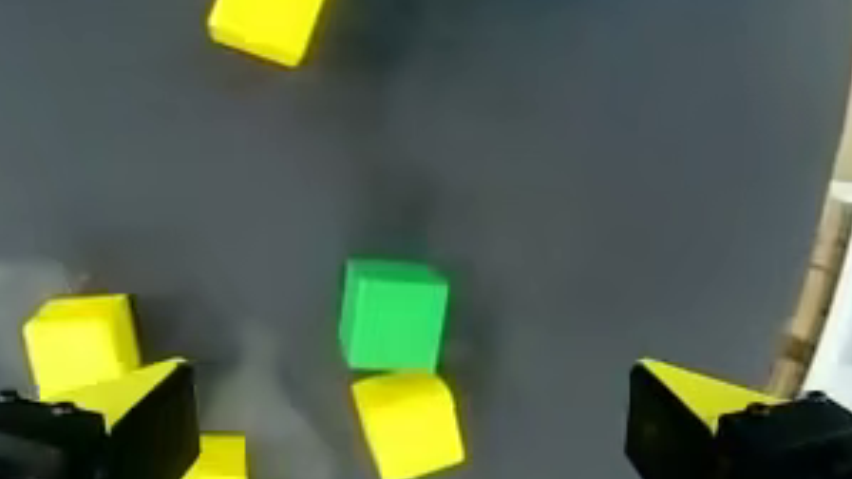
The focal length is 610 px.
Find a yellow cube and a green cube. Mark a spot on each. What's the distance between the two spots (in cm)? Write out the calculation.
Yellow cube: pixel (266, 9), depth ≈ 16.8 cm
Green cube: pixel (394, 306), depth ≈ 18.2 cm
Offset in the image plane ≈ 9.6 cm
Depth offset = 18.2 - 16.8 = 1.4 cm
Total distance = sqrt(offset in the image plane^2 + depth offset^2) = sqrt(9.6^2 + 1.4^2) = 9.7 cm
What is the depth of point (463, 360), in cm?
21.6
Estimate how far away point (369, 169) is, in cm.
20.4
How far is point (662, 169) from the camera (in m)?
0.234
